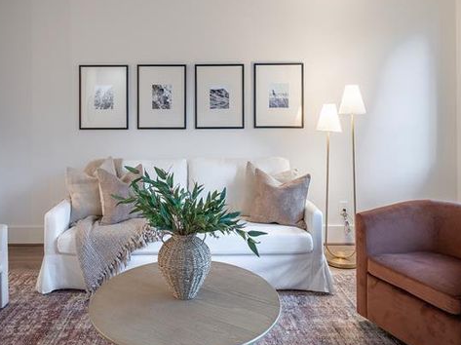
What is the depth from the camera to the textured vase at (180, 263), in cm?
174.3
